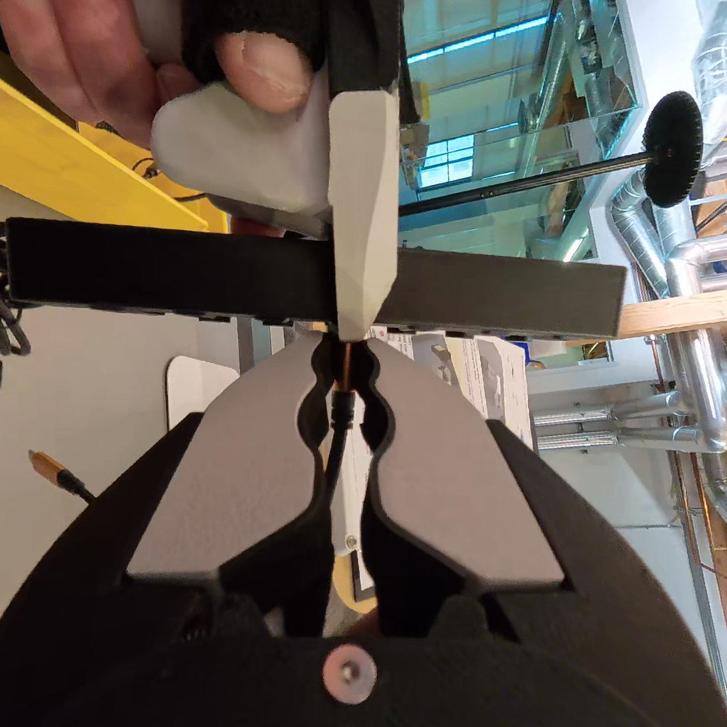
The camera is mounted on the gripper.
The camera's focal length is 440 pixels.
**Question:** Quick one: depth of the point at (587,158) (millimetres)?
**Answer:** 3827

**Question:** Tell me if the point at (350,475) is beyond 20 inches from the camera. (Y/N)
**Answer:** N

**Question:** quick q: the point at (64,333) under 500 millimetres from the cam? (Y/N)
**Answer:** Y

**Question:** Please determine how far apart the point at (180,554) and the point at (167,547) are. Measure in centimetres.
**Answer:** 0.3

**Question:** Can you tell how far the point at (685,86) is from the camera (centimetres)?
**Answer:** 287.8

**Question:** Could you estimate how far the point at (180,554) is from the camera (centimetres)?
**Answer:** 6.4

